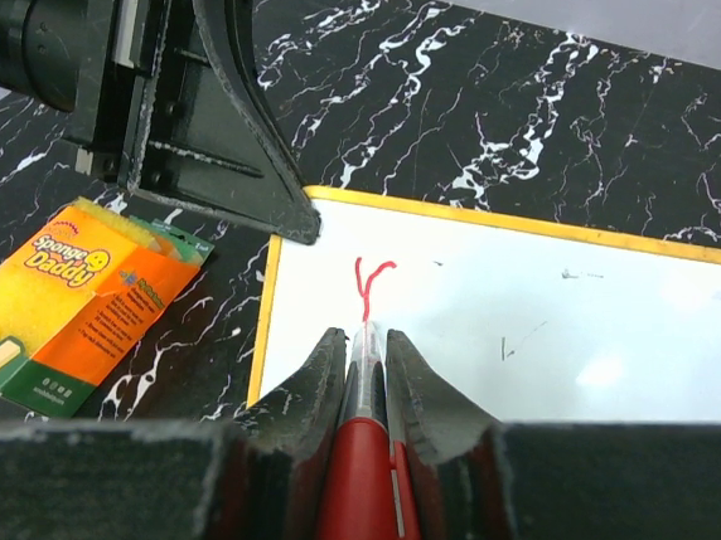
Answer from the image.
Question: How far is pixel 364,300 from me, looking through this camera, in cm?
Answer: Around 21.5 cm.

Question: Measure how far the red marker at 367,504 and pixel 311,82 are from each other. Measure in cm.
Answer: Around 49.2 cm.

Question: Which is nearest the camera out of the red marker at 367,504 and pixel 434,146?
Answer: The red marker at 367,504.

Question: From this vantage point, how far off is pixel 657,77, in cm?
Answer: Around 45.9 cm.

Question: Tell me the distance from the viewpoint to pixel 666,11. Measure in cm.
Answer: Around 45.1 cm.

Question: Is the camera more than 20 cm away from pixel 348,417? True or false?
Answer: False.

